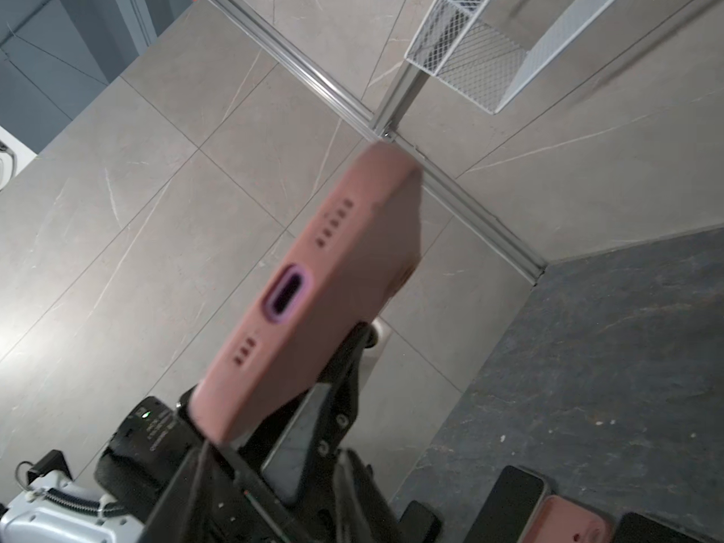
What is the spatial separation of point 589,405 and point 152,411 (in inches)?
19.00

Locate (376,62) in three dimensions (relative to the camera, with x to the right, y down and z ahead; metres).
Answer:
(0.023, -0.363, 0.711)

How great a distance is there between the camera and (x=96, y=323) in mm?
659

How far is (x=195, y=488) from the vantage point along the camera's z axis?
0.074 meters

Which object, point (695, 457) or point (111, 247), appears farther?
point (111, 247)

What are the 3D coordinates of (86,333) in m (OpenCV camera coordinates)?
(-0.532, 0.117, 0.651)

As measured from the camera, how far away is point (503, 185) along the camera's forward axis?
0.783 meters

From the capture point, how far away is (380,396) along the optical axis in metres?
0.789

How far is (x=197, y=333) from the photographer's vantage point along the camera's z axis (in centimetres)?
70.8

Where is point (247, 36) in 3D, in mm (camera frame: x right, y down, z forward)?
(-261, -506, 816)

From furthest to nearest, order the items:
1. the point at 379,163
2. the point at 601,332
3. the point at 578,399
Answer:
the point at 601,332 > the point at 578,399 > the point at 379,163

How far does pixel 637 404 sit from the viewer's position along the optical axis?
476 mm

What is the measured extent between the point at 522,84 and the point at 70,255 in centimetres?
79.3

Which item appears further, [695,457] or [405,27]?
[405,27]

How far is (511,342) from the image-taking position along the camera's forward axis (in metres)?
0.741

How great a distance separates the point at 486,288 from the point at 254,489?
0.761 metres

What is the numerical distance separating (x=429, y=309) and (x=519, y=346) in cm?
18.0

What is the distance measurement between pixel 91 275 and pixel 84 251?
49mm

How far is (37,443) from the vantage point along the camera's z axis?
0.606 meters

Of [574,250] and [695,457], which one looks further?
[574,250]

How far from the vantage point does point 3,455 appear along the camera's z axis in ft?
1.929

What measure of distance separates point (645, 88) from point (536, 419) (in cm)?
39.0

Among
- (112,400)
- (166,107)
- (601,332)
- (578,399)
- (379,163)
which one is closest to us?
(379,163)
